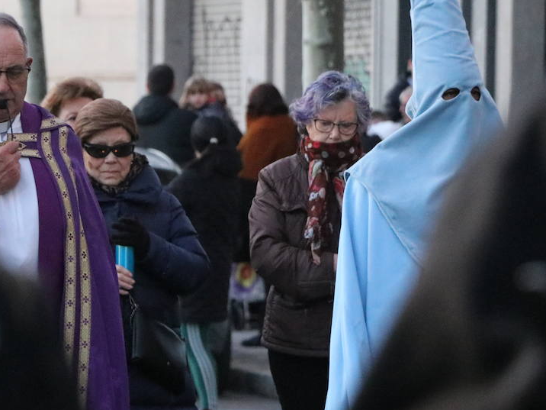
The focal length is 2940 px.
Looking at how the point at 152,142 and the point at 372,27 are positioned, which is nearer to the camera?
the point at 152,142

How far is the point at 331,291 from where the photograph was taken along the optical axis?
37.1 feet

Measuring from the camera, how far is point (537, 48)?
25.0 m

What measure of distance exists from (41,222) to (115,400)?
1.96 ft

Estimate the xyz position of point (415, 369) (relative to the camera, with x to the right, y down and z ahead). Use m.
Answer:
(0.14, 0.16, 2.90)

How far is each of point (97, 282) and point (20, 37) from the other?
100cm

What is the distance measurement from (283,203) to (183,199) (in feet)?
15.8

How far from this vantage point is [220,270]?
1700 centimetres

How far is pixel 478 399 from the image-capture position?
277 cm

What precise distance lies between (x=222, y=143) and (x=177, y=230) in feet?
18.9

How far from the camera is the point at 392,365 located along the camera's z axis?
2948mm

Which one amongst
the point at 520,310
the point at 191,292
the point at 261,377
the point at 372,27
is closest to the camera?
the point at 520,310

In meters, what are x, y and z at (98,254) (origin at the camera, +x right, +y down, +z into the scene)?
(-0.51, 0.15, 8.68)

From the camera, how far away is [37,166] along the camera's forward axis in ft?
28.4

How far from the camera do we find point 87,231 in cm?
865

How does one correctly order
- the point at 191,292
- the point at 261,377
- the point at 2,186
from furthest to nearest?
the point at 261,377, the point at 191,292, the point at 2,186

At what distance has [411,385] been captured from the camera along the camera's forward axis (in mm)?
2909

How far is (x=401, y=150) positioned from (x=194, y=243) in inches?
95.9

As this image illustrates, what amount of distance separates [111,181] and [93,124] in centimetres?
22

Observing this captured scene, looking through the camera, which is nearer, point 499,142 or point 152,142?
point 499,142

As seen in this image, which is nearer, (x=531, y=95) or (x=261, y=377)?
(x=531, y=95)

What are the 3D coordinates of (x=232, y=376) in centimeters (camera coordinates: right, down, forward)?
(-27, 115, 1970)

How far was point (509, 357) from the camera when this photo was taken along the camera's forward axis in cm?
271
